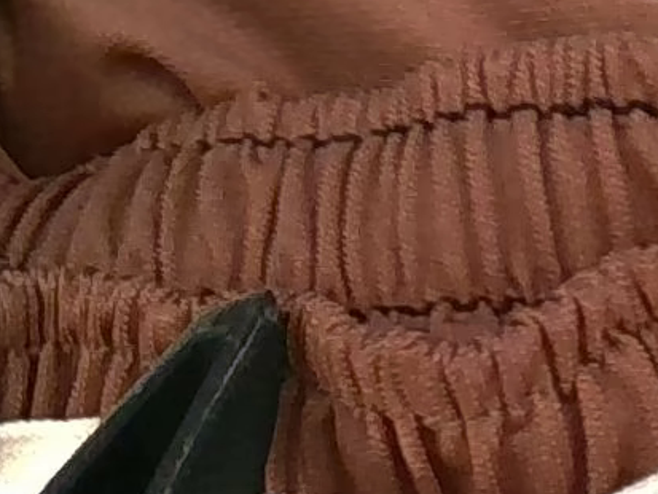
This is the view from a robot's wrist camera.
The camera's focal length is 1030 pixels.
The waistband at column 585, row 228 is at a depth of 11.2 cm.
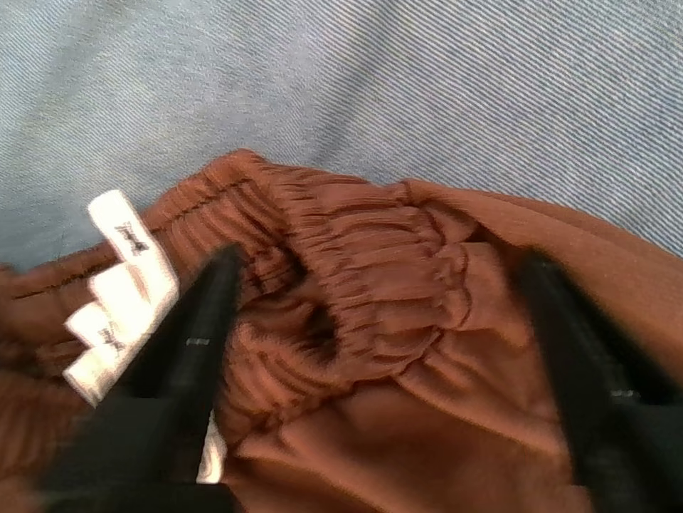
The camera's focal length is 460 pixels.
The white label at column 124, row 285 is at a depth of 13.3 cm.
